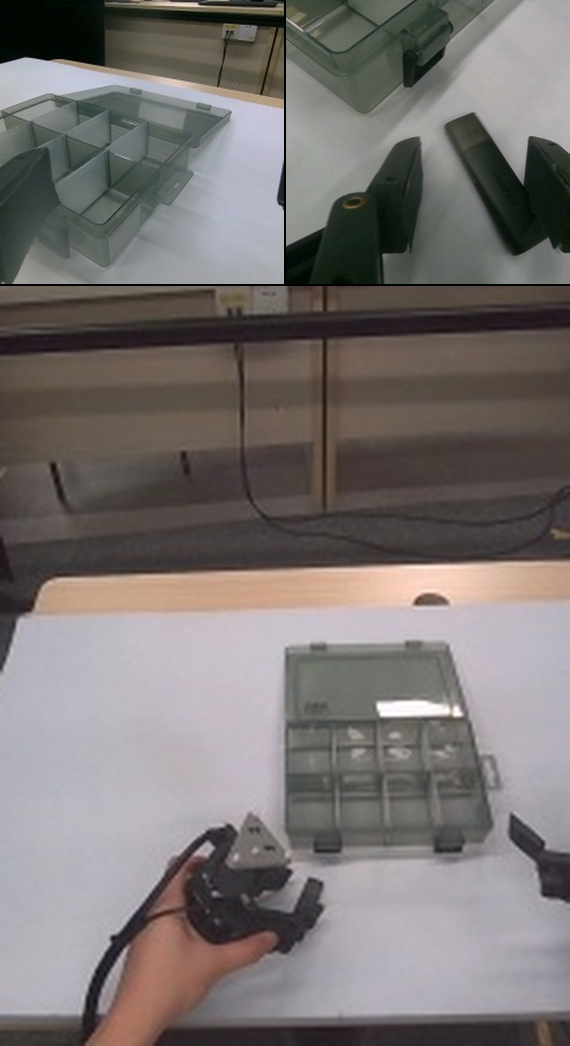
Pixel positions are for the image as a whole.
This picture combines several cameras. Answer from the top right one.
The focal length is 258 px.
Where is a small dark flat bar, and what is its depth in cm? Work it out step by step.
Pixel: (491, 178)
Edges: (462, 116), (530, 246)
Apparent size = sqrt((530 - 462)**2 + (246 - 116)**2) = 147 px
Actual size ~ 6.0 cm
Distance = focal length * actual size / apparent size = 258 * 6.0 / 147 = 10.5 cm
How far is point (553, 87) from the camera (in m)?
0.139
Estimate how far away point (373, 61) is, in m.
0.093
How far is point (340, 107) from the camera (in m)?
0.122
